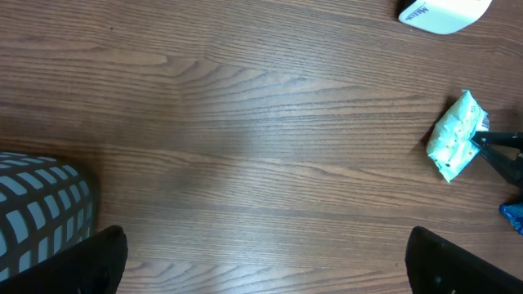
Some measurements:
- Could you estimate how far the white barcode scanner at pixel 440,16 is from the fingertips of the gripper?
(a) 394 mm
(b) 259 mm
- a
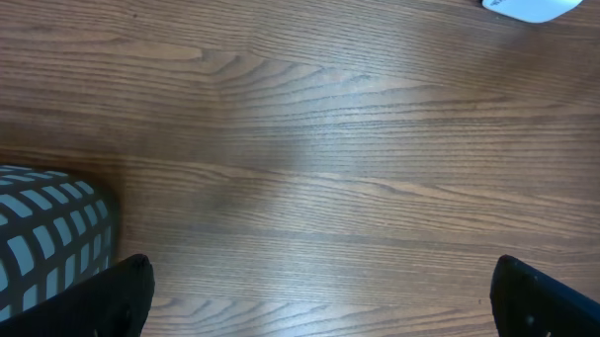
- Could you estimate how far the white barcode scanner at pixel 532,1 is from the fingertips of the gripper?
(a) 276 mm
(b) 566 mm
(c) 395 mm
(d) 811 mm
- c
